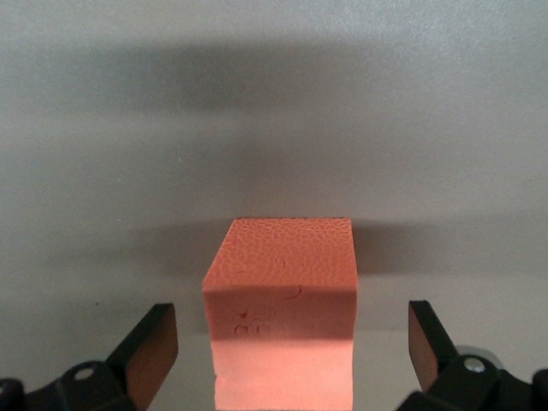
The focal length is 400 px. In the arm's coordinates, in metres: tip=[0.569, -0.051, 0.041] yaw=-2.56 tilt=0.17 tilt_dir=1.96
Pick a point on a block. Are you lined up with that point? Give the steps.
Block: pixel (281, 278)
Spot straight below the gripper: (293, 311)
Gap right in the image ≈ -0.002 m
Gap up in the image ≈ 0.024 m
Image right, in the arm's axes = (cos(yaw), sin(yaw)) = (cos(-2.56), sin(-2.56)) = (-0.836, -0.549)
Image up, in the arm's axes = (-sin(yaw), cos(yaw)) = (0.549, -0.836)
Move = gap right × image right + gap up × image up = -0.002 × (-0.836, -0.549) + 0.024 × (0.549, -0.836) = (0.015, -0.019) m
Target = tip + move = (0.569, -0.051) + (0.015, -0.019) = (0.584, -0.070) m
Distance to move = √(0.015² + (-0.019)²) = 0.024 m
Lined up (within 0.02 m)? 0.024 ≥ 0.02, so no
